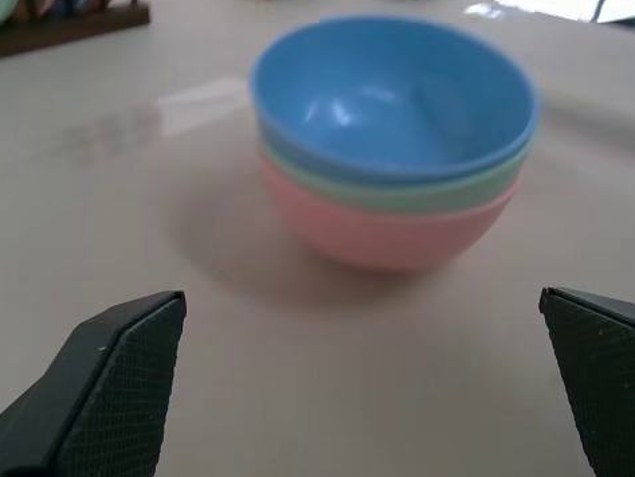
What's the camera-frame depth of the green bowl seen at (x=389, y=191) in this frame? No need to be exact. The camera is 21 centimeters from the green bowl seen at (x=389, y=191).
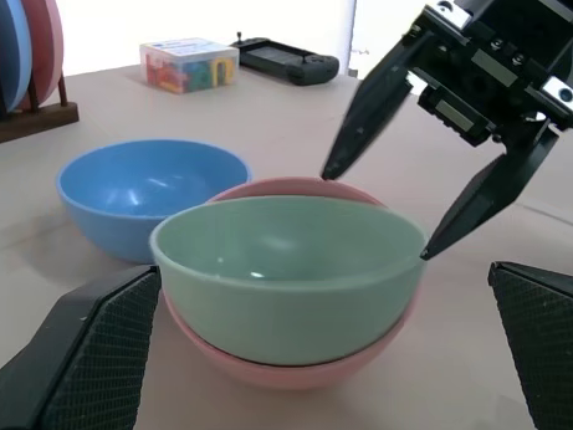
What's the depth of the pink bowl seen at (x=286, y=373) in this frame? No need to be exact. The camera is 21 centimeters from the pink bowl seen at (x=286, y=373).
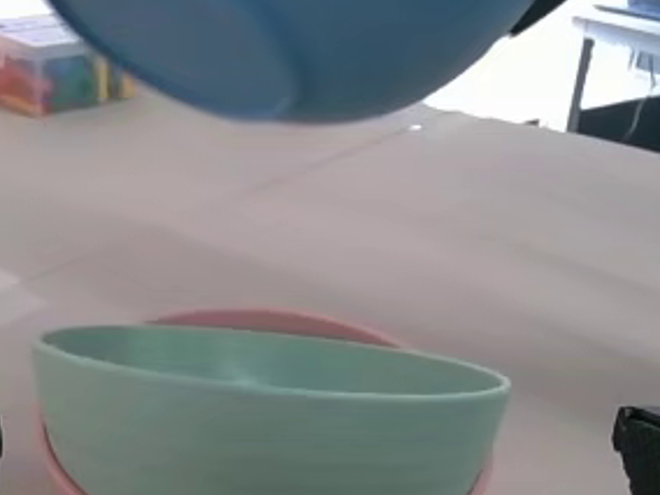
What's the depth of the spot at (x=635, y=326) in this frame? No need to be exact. The camera is 46 centimeters from the spot at (x=635, y=326).
